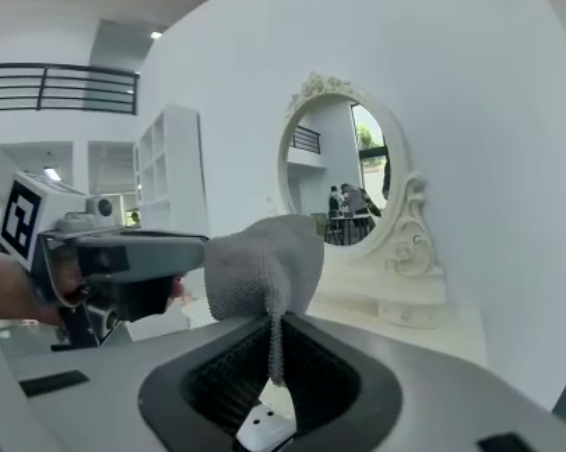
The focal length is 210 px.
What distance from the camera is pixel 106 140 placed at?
206.3 centimetres

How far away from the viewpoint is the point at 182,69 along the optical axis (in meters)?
1.337

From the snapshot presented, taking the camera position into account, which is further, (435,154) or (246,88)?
(246,88)

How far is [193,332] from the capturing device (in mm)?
86

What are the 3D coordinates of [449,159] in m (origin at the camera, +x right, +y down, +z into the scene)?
(0.477, -0.180, 0.490)

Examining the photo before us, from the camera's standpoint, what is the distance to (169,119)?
3.606 ft

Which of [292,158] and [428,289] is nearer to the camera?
[428,289]

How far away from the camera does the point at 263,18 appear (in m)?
0.780

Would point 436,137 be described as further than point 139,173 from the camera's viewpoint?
No

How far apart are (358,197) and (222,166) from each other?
2.552 feet

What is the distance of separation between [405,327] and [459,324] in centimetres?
16.8

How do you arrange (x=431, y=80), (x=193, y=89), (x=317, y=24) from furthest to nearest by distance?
(x=193, y=89), (x=317, y=24), (x=431, y=80)

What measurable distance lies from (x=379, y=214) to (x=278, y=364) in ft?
2.154

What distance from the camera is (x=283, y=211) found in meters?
0.875

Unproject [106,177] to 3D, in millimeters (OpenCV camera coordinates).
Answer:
(-2932, -742, 2828)

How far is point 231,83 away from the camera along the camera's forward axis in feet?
3.262

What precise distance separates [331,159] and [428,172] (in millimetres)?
341

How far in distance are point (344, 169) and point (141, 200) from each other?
5.383ft

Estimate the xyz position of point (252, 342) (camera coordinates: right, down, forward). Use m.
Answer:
(-0.014, 0.054, 0.091)

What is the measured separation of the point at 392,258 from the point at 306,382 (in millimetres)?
653

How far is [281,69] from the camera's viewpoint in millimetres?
781

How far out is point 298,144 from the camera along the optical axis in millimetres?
826

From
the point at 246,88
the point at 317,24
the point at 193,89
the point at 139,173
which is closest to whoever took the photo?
the point at 317,24
